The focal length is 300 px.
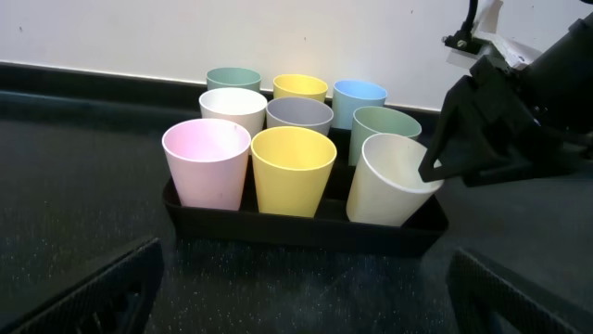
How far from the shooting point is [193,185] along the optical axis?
250 millimetres

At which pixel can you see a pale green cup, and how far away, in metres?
(384, 121), 0.362 metres

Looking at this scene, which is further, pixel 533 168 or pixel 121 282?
pixel 533 168

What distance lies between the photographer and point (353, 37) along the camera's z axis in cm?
43.2

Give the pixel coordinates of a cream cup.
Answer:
(392, 182)

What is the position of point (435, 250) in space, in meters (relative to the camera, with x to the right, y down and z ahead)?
(0.146, 0.083, 0.300)

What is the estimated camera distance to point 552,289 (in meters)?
0.27

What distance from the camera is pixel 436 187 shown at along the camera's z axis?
24.5cm

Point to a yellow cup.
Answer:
(292, 171)

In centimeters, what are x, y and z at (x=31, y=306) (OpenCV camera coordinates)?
(-5.4, 2.9, 6.2)

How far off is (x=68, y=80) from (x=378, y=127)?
0.49 metres

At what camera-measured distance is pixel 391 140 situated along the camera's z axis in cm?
28.6

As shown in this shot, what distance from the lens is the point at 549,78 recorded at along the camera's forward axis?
0.17 metres

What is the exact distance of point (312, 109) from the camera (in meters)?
0.35

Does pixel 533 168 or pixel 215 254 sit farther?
pixel 215 254

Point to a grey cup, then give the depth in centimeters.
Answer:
(300, 115), 36.1 centimeters

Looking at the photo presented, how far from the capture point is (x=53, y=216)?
28.8 centimetres

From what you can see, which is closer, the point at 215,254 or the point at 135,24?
the point at 215,254

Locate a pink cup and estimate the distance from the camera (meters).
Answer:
(208, 162), 0.234 meters

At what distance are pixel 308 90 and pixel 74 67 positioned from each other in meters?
0.38

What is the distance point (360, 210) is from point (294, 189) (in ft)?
0.23

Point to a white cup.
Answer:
(234,109)

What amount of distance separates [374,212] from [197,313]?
16.6cm
